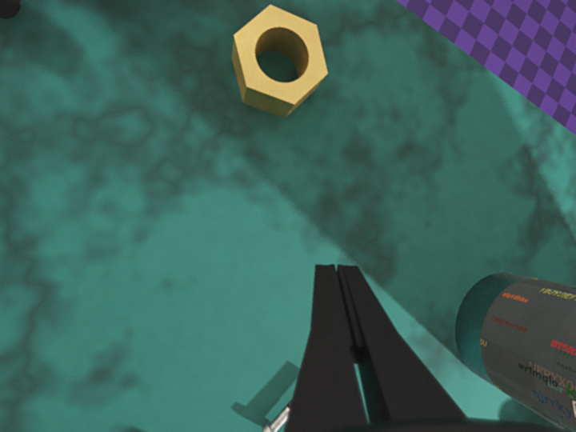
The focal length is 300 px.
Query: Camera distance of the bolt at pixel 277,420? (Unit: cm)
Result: 13 cm.
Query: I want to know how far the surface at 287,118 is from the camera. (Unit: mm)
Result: 130 mm.
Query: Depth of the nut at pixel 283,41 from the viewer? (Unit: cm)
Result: 12 cm.
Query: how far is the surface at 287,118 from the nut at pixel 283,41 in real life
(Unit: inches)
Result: 1 in.
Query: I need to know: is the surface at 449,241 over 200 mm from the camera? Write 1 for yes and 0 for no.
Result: 0
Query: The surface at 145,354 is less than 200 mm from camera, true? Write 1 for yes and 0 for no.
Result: 1
